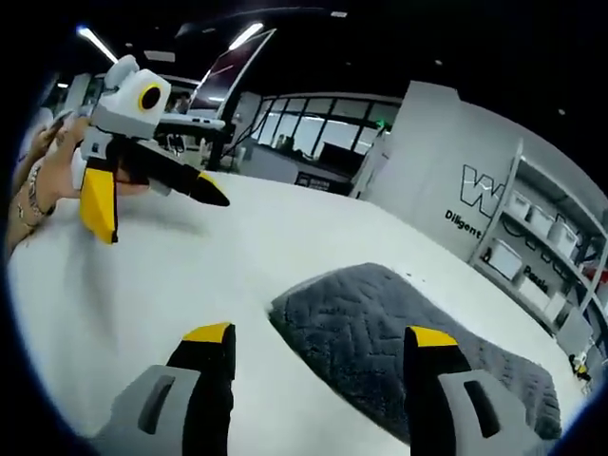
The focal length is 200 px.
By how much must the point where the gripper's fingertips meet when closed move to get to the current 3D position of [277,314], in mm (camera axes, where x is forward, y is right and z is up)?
(11, -39, -2)

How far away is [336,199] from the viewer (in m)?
0.737

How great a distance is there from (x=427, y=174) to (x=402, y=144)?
1.683ft

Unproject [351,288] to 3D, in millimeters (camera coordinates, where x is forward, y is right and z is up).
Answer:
(167, 31, -44)

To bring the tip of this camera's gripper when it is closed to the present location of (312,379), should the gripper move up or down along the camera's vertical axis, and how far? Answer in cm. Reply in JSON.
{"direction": "down", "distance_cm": 3.7}

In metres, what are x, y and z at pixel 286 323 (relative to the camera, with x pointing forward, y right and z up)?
(0.132, -0.021, -0.061)

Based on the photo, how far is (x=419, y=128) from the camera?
2.119 m

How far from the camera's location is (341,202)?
0.691 metres

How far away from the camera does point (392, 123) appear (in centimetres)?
298.4

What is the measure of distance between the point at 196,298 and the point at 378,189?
106.02 inches

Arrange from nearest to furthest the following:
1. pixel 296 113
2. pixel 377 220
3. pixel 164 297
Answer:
pixel 164 297
pixel 377 220
pixel 296 113

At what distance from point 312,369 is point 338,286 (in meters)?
0.072

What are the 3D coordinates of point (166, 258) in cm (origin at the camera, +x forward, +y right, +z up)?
(14.6, -13.5, -2.0)

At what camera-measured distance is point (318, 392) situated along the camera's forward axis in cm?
9.8

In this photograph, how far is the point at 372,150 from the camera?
230.4cm

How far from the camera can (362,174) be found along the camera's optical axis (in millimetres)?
2374

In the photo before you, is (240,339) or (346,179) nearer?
(240,339)

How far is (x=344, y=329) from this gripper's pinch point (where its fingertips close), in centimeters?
1.2

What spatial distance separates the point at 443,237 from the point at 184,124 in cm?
261.6

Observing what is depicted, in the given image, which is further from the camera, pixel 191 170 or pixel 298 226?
pixel 298 226

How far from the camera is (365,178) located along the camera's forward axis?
2.383m

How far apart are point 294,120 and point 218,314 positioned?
5.710 m

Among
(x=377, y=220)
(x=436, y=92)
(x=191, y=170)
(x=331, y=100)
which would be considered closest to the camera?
(x=191, y=170)

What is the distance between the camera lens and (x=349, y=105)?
3604 mm

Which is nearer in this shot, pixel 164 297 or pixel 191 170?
pixel 164 297

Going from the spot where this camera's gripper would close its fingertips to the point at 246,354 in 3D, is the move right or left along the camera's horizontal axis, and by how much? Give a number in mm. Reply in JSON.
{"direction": "left", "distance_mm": 55}

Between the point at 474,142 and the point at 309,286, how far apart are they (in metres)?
2.798
